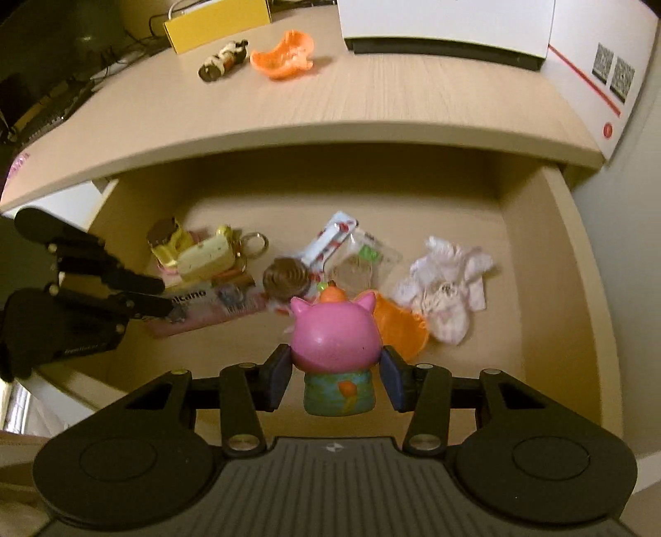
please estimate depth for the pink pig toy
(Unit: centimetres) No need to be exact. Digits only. 12
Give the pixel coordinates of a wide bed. not in the image
